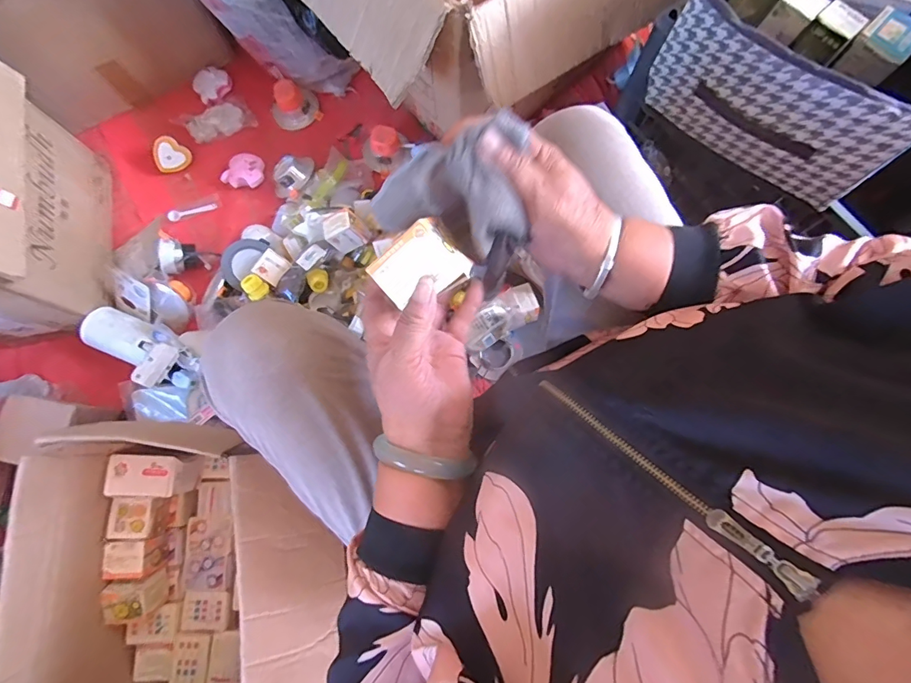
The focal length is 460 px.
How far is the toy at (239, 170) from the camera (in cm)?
92.4
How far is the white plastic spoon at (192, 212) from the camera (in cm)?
92.5
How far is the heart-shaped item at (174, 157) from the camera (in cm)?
92.4
